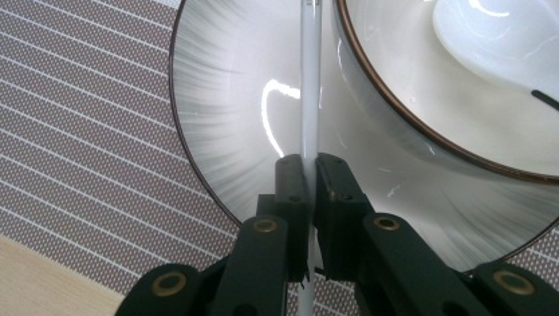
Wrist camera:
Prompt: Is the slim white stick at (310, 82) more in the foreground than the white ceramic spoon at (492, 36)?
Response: yes

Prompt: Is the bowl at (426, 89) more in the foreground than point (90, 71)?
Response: yes

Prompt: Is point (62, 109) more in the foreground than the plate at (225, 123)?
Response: no

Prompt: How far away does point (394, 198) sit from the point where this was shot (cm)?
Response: ~13.6 cm

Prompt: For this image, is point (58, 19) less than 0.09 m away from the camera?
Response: no

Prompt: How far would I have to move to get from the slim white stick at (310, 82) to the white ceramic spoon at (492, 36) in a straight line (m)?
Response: ~0.092 m

